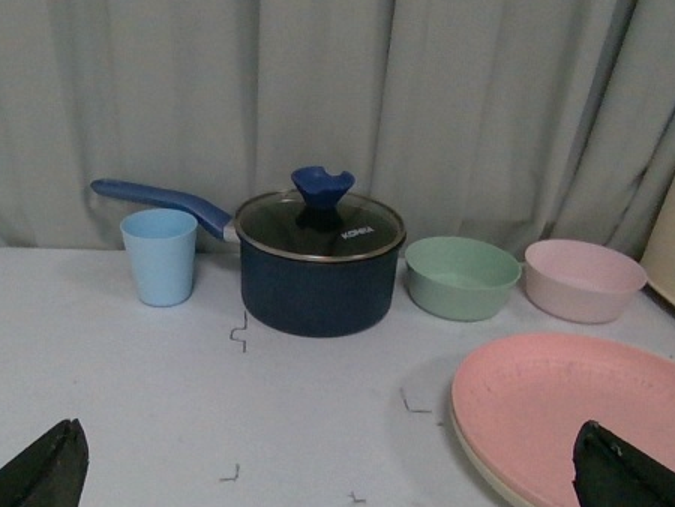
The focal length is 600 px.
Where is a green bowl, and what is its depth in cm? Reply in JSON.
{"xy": [455, 261], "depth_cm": 67.9}
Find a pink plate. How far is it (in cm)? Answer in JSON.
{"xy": [525, 392], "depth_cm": 50.1}
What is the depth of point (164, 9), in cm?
55.3
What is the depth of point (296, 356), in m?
0.555
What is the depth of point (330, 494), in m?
0.416
